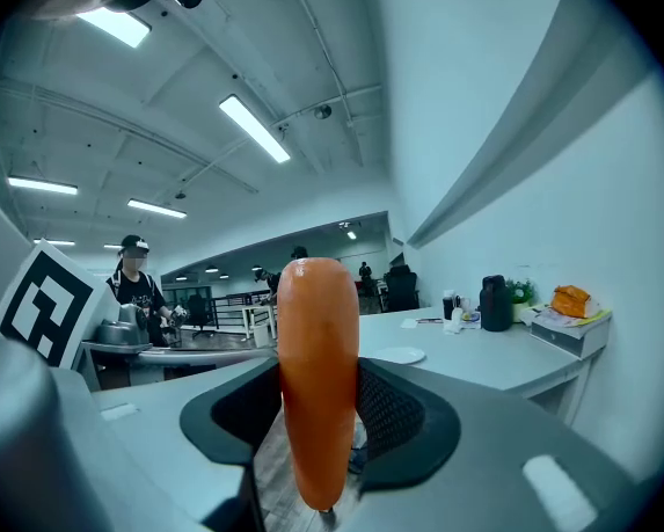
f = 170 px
the small white plate at (399,355) depth (from camera):
1.8 feet
